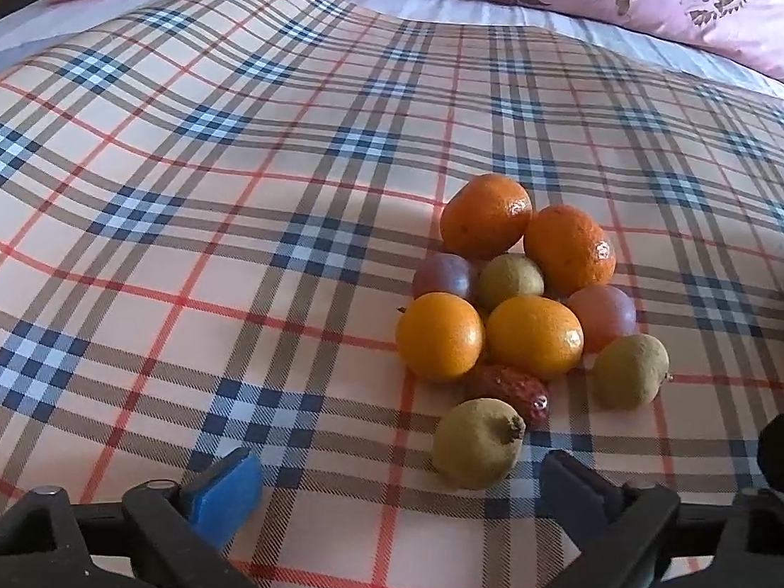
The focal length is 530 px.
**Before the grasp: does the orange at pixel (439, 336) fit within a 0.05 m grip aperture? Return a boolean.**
true

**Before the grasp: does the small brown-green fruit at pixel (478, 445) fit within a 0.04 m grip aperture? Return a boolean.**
true

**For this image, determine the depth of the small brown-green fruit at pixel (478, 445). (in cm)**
~15.6 cm

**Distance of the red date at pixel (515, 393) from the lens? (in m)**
~0.178 m

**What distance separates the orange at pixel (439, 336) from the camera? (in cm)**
~18.3 cm

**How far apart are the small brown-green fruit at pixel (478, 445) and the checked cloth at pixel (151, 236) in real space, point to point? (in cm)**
~18.1 cm

